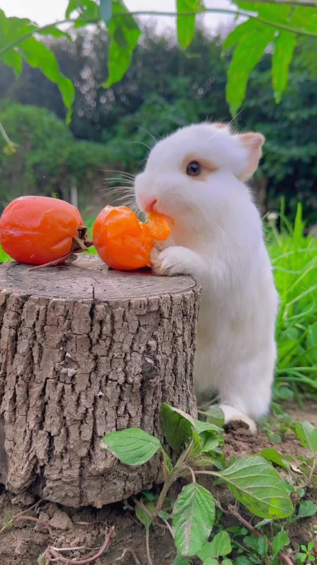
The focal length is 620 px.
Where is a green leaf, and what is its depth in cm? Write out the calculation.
Location: (245, 62)
Endpoints: (230, 111), (260, 24)
Span in the image = √((260 - 230)² + (111 - 24)²) = 92 px
True span ≈ 6.9 cm
Depth = focal length · true span / span in the image = 620 · 6.9 / 92 = 46.5 cm
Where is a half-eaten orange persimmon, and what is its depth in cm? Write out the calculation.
Location: (127, 237)
Endpoints: (93, 240), (169, 232)
Span in the image = √((169 - 93)² + (240 - 232)²) = 76 px
True span ≈ 4.9 cm
Depth = focal length · true span / span in the image = 620 · 4.9 / 76 = 40.0 cm
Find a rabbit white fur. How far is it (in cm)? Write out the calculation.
Location: (219, 261)
Endpoints: (191, 125), (252, 430)
Span in the image = √((252 - 191)² + (430 - 125)²) = 311 px
True span ≈ 21.5 cm
Depth = focal length · true span / span in the image = 620 · 21.5 / 311 = 42.9 cm
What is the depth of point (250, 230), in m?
0.422
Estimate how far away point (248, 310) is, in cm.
44.2
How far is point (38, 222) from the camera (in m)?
0.383
